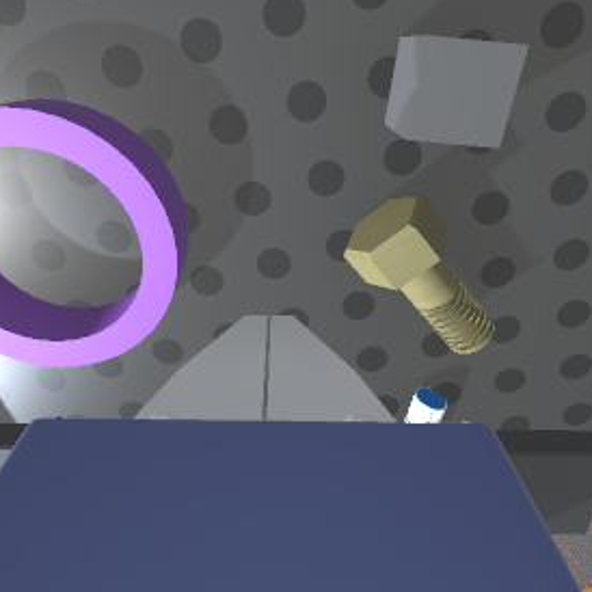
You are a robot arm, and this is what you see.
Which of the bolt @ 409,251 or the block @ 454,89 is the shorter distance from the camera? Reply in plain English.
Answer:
The block, it seems.
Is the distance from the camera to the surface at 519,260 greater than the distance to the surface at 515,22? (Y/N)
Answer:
Y
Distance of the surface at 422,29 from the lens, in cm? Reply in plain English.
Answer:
It's 14.1 centimeters away.
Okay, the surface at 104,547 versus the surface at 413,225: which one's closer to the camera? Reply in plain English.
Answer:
Looks like the surface at 104,547.
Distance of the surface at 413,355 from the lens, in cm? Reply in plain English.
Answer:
Close to 21.2 centimeters.
